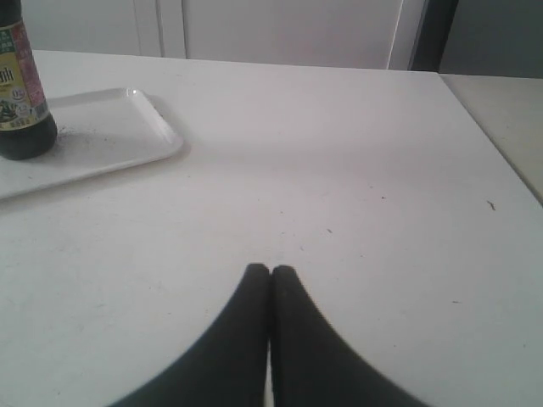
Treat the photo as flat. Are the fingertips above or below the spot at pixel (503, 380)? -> above
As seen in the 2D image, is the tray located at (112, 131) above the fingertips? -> yes
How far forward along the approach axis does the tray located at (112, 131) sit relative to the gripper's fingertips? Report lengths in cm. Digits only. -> 39.1
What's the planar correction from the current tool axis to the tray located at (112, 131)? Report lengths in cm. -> left: 18.2, down: 4.1
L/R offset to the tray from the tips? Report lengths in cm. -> left: 18.2
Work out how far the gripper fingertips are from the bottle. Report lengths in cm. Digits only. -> 39.7
